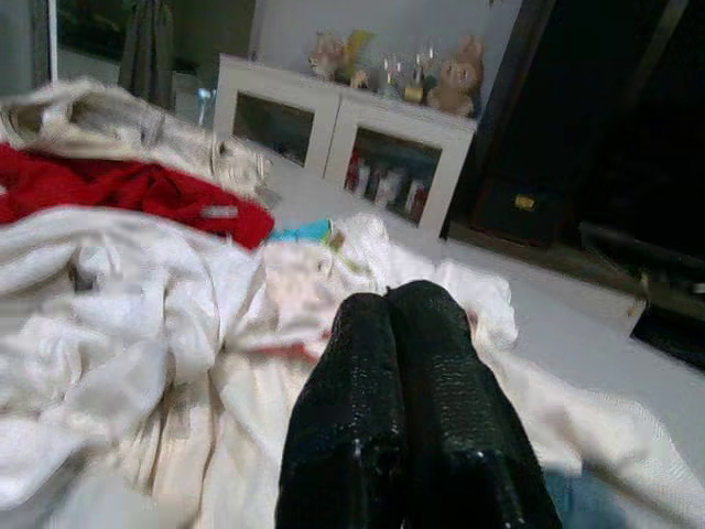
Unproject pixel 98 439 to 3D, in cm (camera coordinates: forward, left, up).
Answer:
(24.2, 14.0, -9.9)

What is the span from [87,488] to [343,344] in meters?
0.219

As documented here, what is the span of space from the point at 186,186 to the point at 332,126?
0.868 meters

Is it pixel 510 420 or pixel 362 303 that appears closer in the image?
pixel 510 420

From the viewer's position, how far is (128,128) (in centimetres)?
59.7

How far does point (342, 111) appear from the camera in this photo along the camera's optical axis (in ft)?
4.240

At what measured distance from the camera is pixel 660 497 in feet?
1.038

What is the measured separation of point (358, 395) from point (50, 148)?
0.598 m

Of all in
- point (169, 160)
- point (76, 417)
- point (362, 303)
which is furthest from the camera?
point (169, 160)

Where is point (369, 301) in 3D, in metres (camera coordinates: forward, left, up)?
(0.092, -0.003, -0.009)

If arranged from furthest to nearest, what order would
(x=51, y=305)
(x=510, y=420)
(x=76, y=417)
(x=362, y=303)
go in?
(x=51, y=305), (x=76, y=417), (x=362, y=303), (x=510, y=420)

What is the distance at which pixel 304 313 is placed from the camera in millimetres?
388

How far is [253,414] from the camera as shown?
0.276 meters

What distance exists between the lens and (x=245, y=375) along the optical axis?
31.2 centimetres

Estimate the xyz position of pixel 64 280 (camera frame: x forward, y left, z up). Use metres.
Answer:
(0.348, 0.229, -0.017)

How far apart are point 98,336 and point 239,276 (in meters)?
0.102

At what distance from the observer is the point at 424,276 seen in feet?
1.828

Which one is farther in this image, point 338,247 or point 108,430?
point 338,247

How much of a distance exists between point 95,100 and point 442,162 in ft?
3.011

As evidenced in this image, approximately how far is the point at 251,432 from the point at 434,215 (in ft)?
3.742

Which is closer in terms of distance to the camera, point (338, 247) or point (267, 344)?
point (267, 344)

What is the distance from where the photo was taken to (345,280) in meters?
0.498

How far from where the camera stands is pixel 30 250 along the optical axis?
0.342 m
